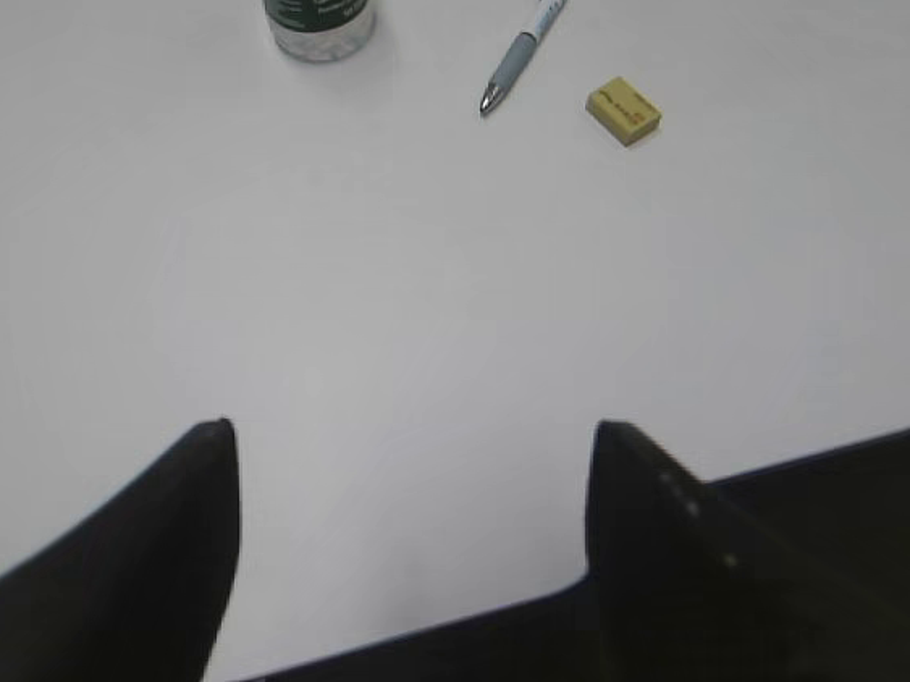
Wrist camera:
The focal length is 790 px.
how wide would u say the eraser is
2.4 centimetres

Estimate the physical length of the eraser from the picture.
3.4 centimetres

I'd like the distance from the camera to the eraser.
40.1 centimetres

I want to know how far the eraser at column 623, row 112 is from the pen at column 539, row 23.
7.3 centimetres

